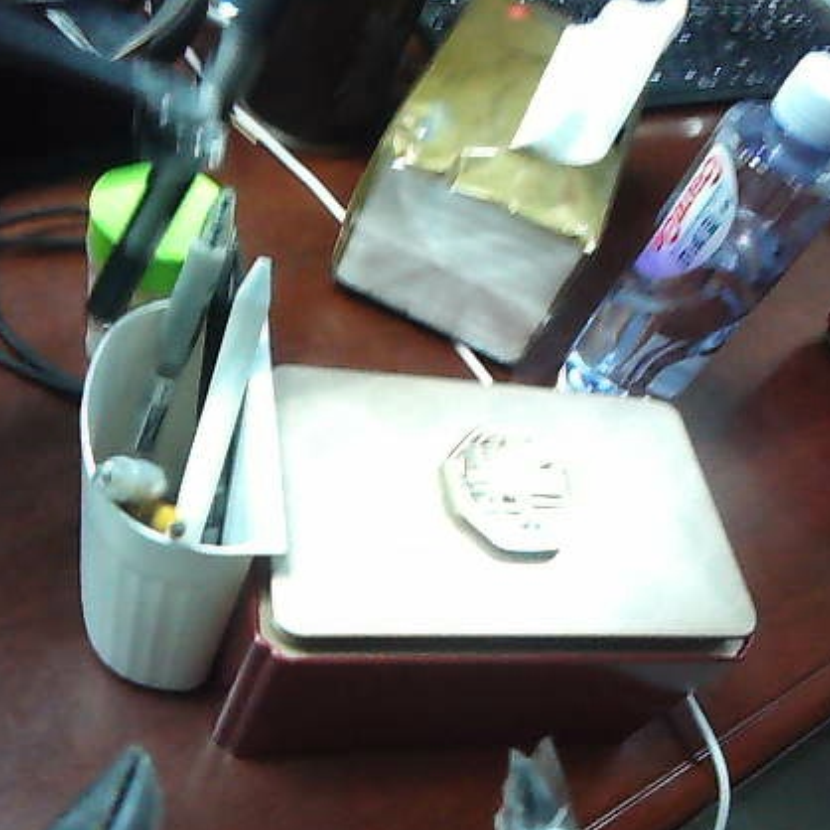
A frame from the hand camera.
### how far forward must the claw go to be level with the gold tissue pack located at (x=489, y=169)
around 12.8 inches

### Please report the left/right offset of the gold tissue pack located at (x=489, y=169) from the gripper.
right: 1.4 inches

